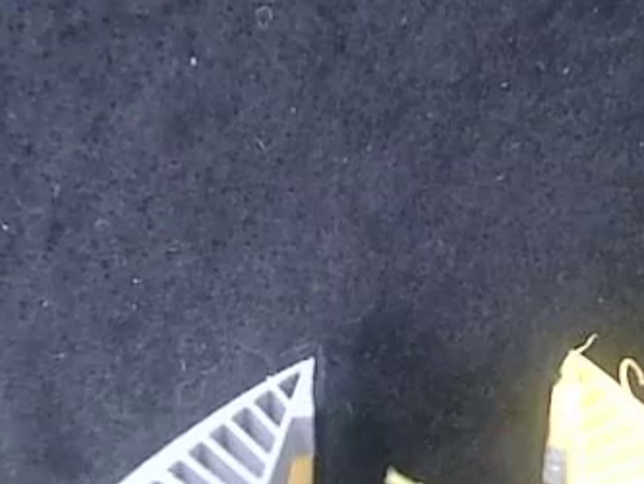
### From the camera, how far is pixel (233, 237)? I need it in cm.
about 14.5 cm

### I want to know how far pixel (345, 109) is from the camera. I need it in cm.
about 14.4 cm

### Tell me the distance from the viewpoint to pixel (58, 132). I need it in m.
about 0.150 m

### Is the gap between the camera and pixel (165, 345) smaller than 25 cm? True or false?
true

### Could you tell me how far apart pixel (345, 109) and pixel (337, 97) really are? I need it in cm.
about 0.2 cm

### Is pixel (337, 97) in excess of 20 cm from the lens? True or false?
false

